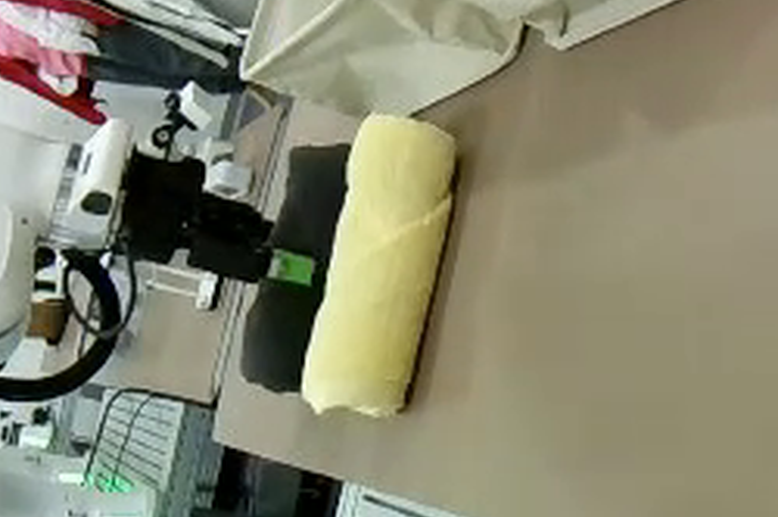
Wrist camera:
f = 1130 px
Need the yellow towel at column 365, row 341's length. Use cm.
roughly 21.0 cm
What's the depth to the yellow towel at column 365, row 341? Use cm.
roughly 77.7 cm
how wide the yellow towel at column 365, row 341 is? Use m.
roughly 0.076 m
